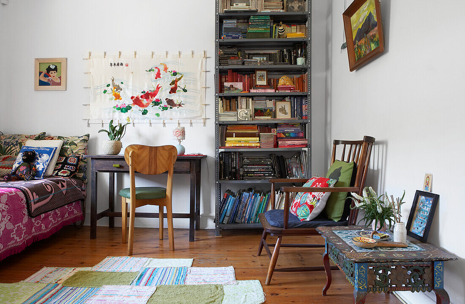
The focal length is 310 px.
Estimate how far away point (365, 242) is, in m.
1.47
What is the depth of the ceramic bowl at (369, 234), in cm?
155.9
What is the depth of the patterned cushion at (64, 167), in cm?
326.8
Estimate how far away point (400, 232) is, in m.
1.51
